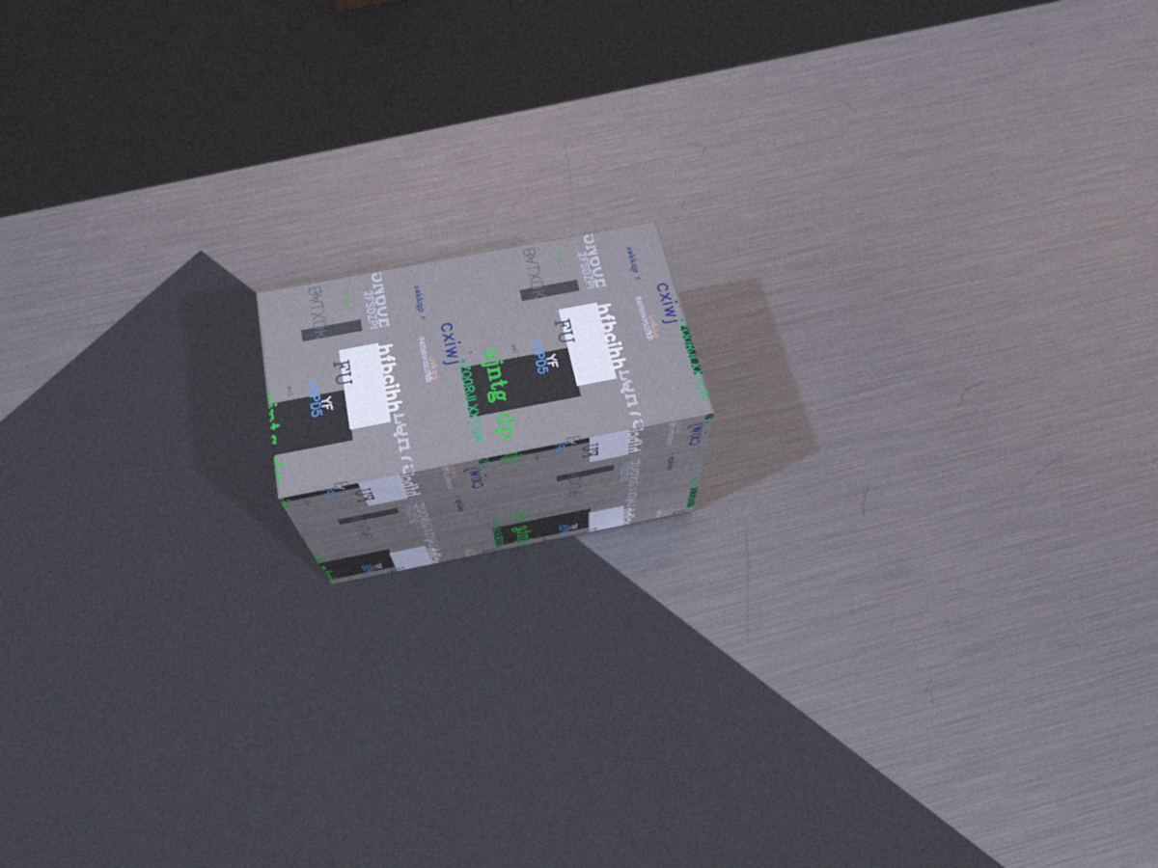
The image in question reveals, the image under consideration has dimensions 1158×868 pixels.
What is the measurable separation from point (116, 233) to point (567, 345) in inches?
8.46

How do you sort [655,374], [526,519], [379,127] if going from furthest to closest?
[379,127]
[526,519]
[655,374]

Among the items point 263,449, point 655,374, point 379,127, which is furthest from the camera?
point 379,127

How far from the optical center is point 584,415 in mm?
322

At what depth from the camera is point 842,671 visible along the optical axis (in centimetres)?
36.5

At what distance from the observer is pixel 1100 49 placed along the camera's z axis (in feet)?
1.582

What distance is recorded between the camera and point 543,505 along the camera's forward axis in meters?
0.356

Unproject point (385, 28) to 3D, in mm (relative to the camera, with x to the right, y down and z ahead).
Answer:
(-277, -580, 1630)

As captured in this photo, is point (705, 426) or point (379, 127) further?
point (379, 127)

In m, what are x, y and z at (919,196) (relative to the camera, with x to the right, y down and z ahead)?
(0.134, -0.094, 0.449)

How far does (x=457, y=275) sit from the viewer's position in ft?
1.126

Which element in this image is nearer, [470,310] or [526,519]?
[470,310]

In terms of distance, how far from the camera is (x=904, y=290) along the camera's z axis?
42.9cm

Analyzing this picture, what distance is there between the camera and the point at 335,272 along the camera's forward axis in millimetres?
434

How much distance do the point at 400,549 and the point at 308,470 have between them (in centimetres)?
5.8

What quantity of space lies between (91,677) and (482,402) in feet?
0.527

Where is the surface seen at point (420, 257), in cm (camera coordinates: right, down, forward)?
(-6.1, -6.8, 43.7)

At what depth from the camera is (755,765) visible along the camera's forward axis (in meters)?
0.351

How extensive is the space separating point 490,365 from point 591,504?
62mm

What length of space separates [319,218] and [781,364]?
0.187 m

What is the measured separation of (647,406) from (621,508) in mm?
59

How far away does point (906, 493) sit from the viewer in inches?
15.45

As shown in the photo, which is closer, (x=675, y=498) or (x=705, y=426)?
(x=705, y=426)
